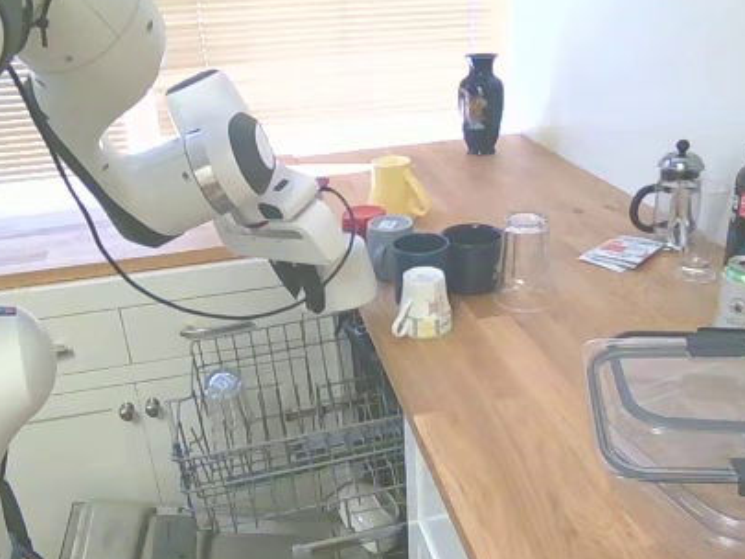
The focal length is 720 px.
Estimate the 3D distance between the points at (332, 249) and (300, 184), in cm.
8.5
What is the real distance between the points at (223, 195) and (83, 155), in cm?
14.7
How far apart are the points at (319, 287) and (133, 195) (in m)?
0.30
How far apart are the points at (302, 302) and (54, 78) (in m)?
0.47
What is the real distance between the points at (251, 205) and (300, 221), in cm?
6.2
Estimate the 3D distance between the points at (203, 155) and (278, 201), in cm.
12.6
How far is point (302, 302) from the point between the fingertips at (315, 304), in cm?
1.9
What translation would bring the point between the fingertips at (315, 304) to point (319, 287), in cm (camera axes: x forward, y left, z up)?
-2.3, -0.7, 2.4
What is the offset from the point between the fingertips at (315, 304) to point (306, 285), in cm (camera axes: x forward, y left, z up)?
-4.3, 0.9, 2.7
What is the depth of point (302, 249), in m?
0.89
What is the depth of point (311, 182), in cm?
86.1
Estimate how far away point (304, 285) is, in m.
0.96
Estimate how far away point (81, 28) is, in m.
0.60
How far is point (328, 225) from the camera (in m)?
0.86
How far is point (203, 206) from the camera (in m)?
0.75
